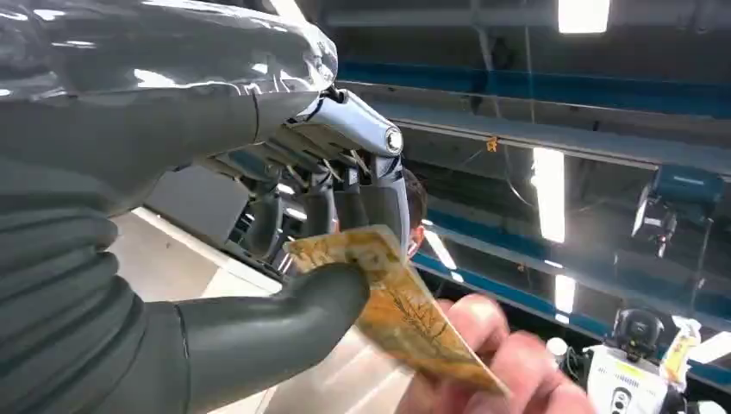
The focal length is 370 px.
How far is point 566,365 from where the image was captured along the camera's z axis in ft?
5.413
